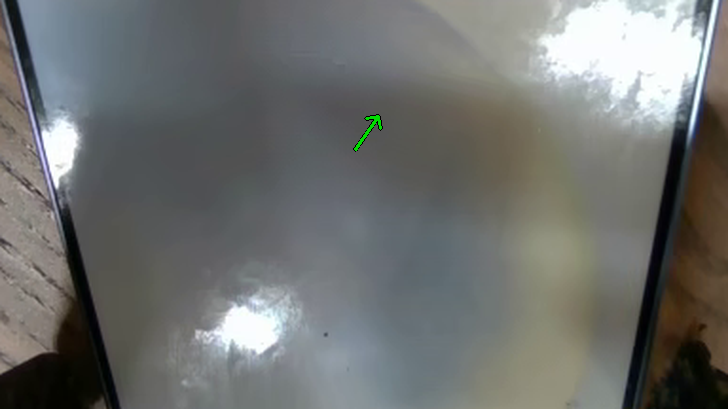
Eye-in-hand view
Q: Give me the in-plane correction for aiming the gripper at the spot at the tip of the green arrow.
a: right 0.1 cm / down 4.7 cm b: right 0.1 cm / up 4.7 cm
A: b
